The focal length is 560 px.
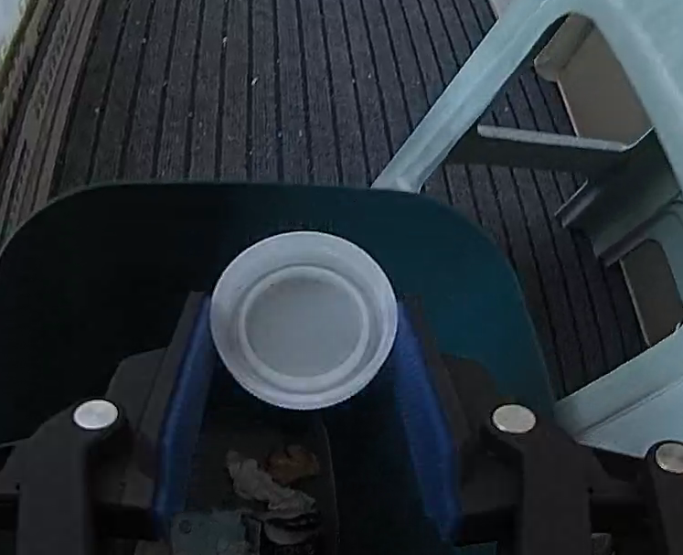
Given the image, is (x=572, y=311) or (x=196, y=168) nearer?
(x=196, y=168)

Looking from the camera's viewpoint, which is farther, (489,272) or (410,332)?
(489,272)

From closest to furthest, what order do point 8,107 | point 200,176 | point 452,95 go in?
point 452,95, point 8,107, point 200,176

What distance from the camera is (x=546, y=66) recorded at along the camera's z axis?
2.397 feet

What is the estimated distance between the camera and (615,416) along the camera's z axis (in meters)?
0.210

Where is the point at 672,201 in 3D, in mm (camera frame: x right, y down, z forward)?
(347, -63, 512)

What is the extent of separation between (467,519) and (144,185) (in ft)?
0.610

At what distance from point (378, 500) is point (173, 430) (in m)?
0.333

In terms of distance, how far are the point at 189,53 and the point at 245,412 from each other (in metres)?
0.424

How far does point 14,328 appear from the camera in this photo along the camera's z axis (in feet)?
0.651

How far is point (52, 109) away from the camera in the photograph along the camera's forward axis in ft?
1.570

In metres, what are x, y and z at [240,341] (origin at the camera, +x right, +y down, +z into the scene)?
(-0.022, 0.014, 0.120)

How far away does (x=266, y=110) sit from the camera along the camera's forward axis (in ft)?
1.997

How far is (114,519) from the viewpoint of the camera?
6.9cm

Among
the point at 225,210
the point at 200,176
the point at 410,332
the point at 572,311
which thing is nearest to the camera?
the point at 410,332

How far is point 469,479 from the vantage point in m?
0.078

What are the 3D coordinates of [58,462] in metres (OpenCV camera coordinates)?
(-0.038, 0.027, 0.068)

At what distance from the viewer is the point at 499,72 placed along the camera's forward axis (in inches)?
11.68

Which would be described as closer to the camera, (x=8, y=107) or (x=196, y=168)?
(x=8, y=107)

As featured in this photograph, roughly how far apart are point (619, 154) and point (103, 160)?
0.522 meters

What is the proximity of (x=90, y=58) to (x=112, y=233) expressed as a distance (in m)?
0.455

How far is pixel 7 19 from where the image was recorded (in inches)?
14.59

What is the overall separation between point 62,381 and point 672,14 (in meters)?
0.328
